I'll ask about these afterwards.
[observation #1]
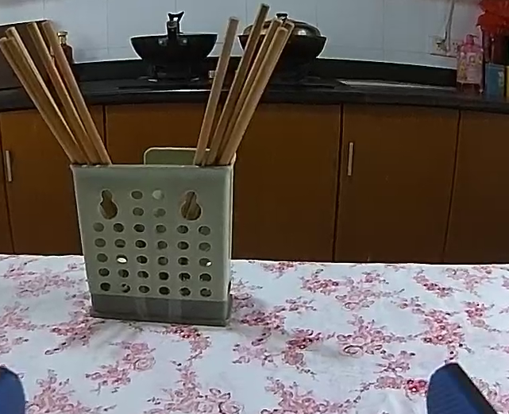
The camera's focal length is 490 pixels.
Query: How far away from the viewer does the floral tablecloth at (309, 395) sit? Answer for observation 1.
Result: 0.33 metres.
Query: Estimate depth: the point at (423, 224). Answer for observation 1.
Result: 1.64 metres.
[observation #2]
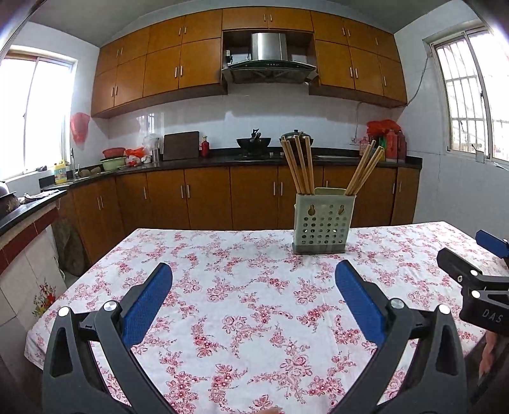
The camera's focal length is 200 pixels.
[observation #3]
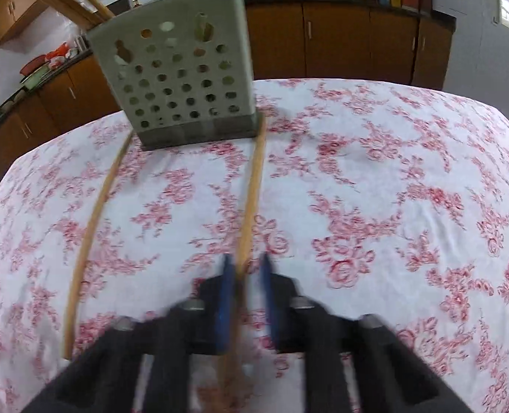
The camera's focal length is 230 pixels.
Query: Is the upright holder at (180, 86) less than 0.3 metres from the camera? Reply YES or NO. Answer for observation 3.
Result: YES.
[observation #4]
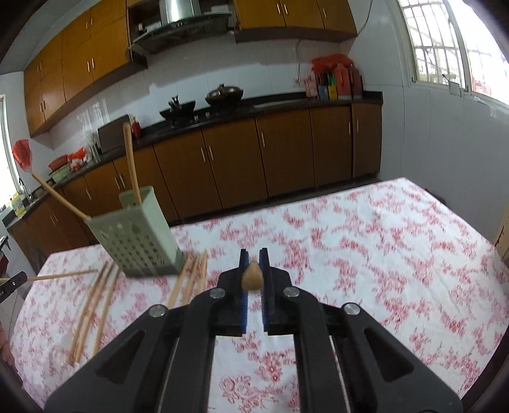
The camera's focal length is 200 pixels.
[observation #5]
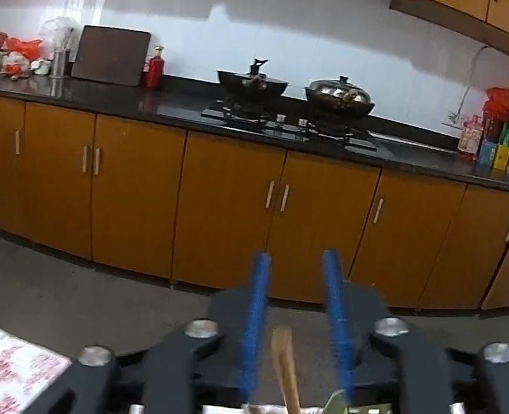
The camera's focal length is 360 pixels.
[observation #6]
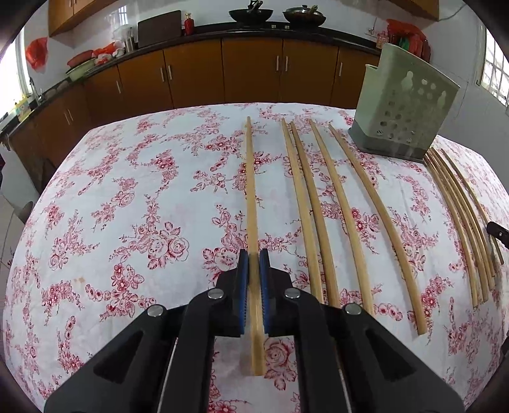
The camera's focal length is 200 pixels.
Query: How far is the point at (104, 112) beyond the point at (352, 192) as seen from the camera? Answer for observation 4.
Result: 0.99 metres.
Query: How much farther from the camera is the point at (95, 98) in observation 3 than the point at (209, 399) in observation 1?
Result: 0.81 metres.
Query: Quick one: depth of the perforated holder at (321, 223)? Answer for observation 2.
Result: 0.41 metres.
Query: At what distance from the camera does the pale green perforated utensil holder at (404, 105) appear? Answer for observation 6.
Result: 0.15 metres.
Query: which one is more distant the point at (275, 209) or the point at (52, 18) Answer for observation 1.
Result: The point at (52, 18).
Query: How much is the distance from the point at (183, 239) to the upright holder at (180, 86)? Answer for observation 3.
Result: 0.13 metres.
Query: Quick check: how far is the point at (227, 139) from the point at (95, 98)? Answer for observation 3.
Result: 1.54 metres.
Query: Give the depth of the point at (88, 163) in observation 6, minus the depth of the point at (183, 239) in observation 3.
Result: 0.06 metres.
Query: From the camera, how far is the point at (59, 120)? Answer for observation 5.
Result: 1.26 metres.
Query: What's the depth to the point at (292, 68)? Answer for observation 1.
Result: 1.72 metres.
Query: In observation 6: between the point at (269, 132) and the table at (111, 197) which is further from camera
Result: The point at (269, 132).
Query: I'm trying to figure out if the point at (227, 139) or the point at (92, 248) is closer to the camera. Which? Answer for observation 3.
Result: The point at (92, 248).
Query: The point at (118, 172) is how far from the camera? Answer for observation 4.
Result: 1.25 metres.
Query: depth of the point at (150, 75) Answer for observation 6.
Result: 0.96 metres.
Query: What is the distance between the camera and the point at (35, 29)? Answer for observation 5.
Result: 1.64 metres.
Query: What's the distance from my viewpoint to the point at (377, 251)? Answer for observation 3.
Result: 0.13 metres.
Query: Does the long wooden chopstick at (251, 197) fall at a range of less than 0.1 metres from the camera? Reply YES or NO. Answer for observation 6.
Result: NO.
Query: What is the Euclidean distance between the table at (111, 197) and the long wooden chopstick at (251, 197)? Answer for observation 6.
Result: 0.15 metres.
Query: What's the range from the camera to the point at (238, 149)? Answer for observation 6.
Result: 0.21 metres.
